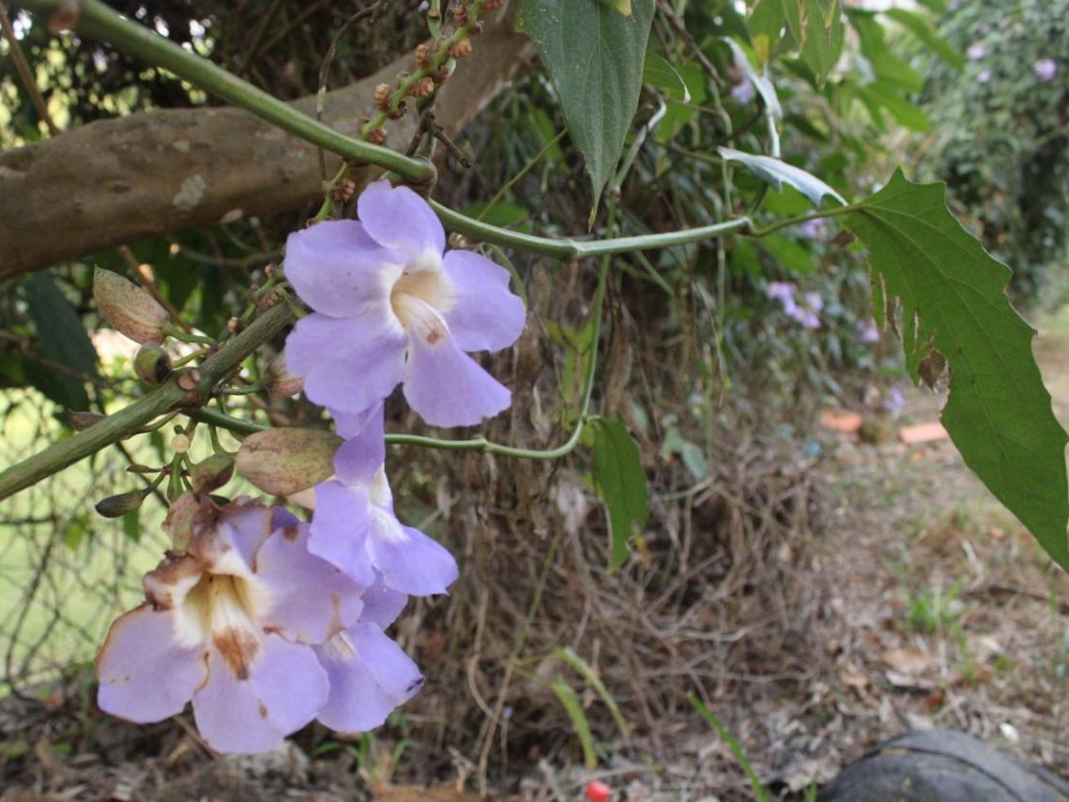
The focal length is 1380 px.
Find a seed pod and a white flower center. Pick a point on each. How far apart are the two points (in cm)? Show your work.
Seed pod: pixel (287, 459), depth ≈ 40.2 cm
White flower center: pixel (421, 303), depth ≈ 41.8 cm
Gap in the image plane ≈ 6.1 cm
Depth gap = 41.8 - 40.2 = 1.6 cm
Distance = √(gap in the image plane² + depth gap²) = √(6.1² + 1.6²) = 6.3 cm
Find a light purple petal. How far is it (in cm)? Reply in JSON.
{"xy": [261, 698], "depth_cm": 39.1}
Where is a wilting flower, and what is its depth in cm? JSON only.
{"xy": [233, 630], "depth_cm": 39.8}
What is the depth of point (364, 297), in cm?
39.8
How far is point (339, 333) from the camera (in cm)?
39.2
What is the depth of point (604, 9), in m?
0.54
